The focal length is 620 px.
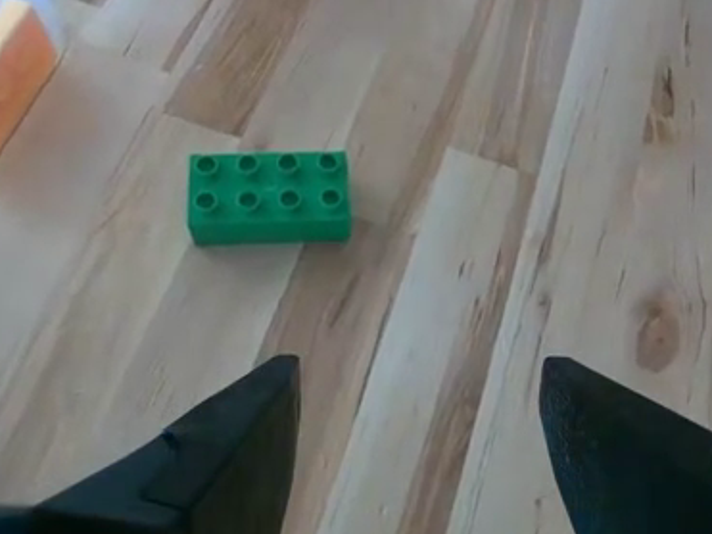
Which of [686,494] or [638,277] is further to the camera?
[638,277]

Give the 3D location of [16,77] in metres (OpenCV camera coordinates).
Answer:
(-0.143, -0.079, 0.265)

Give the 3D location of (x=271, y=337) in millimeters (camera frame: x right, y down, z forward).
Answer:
(-33, 28, 248)

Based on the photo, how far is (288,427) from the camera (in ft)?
0.312

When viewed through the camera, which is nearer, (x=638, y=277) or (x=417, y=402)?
(x=417, y=402)

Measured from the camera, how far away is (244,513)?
7.4 centimetres

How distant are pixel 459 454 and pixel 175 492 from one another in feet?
0.620

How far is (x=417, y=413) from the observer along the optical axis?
0.787ft

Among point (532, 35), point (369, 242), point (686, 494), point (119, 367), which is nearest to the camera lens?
point (686, 494)

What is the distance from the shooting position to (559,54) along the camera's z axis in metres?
0.314

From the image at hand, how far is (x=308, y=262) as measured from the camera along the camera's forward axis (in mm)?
262

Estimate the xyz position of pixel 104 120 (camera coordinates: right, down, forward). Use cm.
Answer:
(-11.2, -6.6, 28.2)

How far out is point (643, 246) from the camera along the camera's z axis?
0.273 metres

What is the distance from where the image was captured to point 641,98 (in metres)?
0.306

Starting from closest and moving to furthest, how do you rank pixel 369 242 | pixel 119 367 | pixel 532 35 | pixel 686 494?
pixel 686 494 < pixel 119 367 < pixel 369 242 < pixel 532 35

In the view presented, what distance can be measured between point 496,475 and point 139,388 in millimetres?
140

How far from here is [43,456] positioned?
0.227 meters

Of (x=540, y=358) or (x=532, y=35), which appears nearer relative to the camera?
(x=540, y=358)

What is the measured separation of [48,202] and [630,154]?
263 mm

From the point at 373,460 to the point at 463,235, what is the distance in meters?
0.103

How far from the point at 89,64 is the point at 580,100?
0.771 feet

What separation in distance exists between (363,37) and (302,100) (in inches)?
1.94

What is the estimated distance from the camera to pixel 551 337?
0.836 ft
